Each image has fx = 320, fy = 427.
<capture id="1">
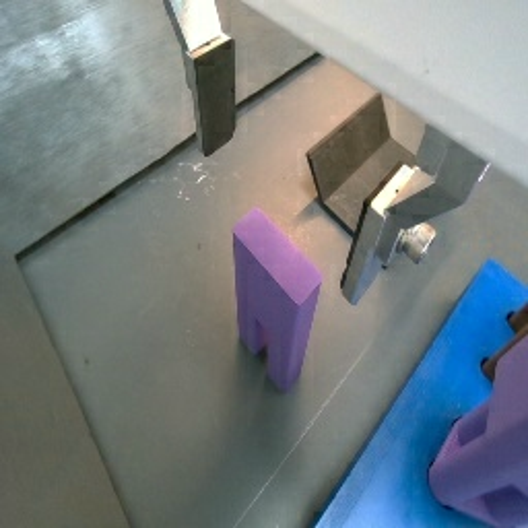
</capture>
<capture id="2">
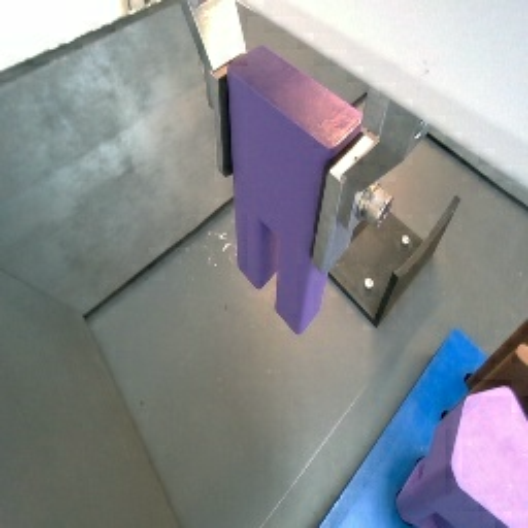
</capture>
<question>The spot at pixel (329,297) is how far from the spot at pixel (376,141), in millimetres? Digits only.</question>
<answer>291</answer>
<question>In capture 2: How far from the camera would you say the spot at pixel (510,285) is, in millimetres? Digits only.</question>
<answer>387</answer>
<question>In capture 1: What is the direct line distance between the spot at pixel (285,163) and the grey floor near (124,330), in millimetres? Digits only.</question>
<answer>209</answer>
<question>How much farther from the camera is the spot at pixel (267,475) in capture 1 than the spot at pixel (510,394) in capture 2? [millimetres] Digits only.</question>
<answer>41</answer>
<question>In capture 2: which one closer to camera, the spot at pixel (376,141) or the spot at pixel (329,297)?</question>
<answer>spot at pixel (376,141)</answer>
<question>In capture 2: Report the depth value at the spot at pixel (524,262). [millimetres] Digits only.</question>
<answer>402</answer>
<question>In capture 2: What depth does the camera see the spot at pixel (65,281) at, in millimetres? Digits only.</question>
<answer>360</answer>
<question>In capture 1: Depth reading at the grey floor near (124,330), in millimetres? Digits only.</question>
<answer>264</answer>
